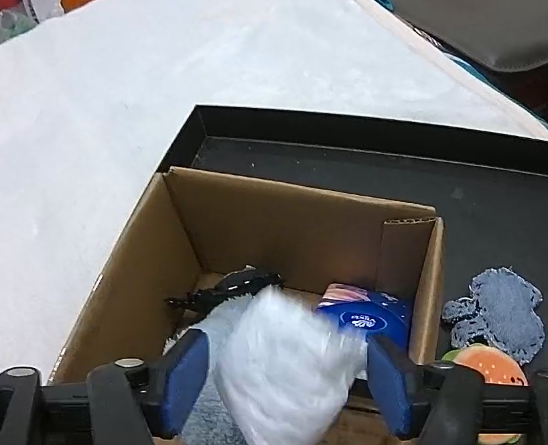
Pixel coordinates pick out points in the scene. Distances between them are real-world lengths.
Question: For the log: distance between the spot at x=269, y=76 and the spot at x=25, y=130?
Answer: about 10.8 in

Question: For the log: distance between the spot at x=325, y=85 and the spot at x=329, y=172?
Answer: about 4.7 in

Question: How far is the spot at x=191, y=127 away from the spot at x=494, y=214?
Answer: about 10.0 in

